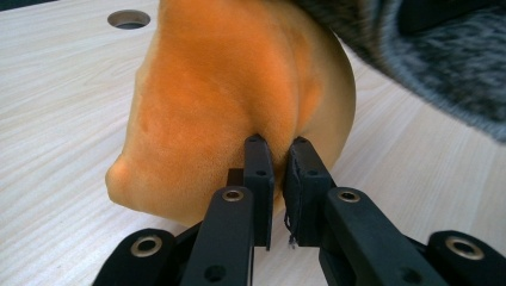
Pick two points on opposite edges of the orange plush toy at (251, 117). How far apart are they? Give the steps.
Actual size ~ 10.5 cm
Edge pixels: (136, 82), (342, 145)
Size in pixels = sqrt((342 - 136)**2 + (145 - 82)**2) = 215 px
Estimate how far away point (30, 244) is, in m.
0.152
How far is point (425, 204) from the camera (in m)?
0.211
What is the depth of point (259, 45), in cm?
8.9
